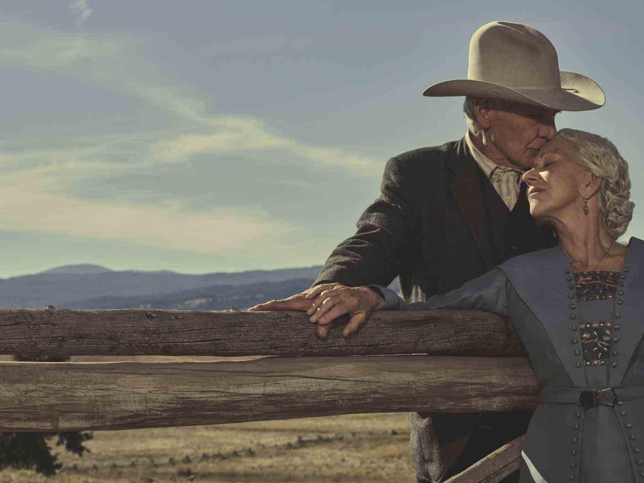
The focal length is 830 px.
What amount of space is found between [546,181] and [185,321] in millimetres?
1619

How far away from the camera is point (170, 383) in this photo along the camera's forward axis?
338 centimetres

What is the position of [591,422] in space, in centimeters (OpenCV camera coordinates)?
(109, 73, 334)

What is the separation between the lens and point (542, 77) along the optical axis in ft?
13.6

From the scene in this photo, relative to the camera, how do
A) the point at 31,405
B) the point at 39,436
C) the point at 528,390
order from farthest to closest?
1. the point at 39,436
2. the point at 528,390
3. the point at 31,405

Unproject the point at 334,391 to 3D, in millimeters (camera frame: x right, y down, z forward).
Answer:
(55, 643, 3560)

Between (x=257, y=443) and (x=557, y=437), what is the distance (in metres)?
54.1

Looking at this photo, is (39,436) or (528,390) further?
(39,436)

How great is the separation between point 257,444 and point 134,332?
53603mm

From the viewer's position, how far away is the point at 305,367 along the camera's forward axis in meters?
3.55

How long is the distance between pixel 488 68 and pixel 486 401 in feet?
5.36

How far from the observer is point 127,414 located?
3.31 meters

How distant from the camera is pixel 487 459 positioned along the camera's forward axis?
380 cm

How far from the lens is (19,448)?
34.9 meters

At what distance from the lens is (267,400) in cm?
348

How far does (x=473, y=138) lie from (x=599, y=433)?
166cm

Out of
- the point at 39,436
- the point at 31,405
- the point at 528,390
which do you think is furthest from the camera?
the point at 39,436

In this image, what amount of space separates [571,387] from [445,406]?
0.61 meters

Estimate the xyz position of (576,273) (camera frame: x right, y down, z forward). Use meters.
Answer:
(1.09, 0.14, 3.54)

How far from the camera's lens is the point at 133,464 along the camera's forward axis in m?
43.0

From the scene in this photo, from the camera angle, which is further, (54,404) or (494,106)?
(494,106)

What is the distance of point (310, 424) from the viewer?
228ft

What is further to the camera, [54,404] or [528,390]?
[528,390]
